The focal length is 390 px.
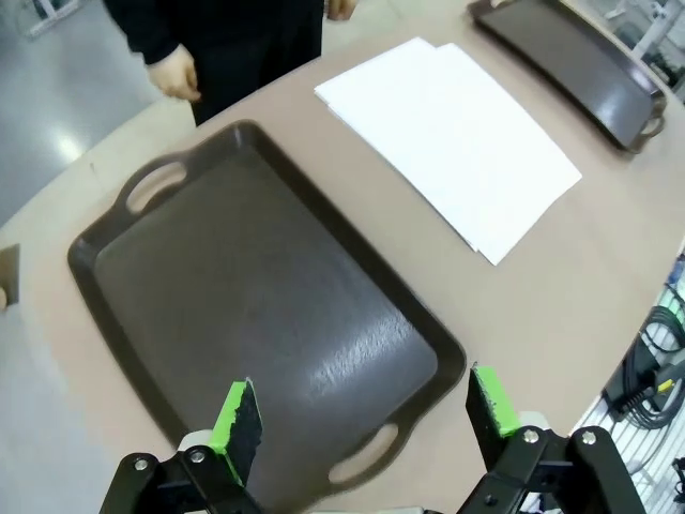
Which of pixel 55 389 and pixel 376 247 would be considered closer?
pixel 376 247

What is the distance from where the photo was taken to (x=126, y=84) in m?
1.623

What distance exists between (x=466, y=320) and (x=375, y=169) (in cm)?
20.7

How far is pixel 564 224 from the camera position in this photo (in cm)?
45.1

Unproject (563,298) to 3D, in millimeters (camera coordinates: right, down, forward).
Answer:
(272, 46, 419)

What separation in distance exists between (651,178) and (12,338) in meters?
2.033

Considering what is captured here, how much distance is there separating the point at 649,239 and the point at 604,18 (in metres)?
3.032

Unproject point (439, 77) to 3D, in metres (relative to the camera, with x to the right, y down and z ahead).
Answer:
(0.145, -0.271, 0.517)

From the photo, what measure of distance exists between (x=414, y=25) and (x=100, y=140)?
5.170ft

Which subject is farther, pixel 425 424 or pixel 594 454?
pixel 425 424

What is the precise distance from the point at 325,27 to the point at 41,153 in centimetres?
160.8

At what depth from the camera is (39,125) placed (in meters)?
1.535

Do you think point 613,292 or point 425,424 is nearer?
point 425,424

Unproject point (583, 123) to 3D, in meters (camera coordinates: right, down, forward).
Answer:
(0.392, -0.222, 0.512)

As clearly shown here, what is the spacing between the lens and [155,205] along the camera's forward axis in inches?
16.65

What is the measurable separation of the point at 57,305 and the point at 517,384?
55.0 cm

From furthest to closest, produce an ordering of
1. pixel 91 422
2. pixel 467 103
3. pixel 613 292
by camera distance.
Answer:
pixel 467 103 > pixel 613 292 > pixel 91 422

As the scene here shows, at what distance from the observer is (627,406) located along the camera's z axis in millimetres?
491

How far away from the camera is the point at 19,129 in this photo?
1.529 m

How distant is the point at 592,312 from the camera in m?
0.416

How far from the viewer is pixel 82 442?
1.056 metres

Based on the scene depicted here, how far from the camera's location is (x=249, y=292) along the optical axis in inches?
15.63

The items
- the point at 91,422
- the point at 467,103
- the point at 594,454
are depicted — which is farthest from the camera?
the point at 467,103
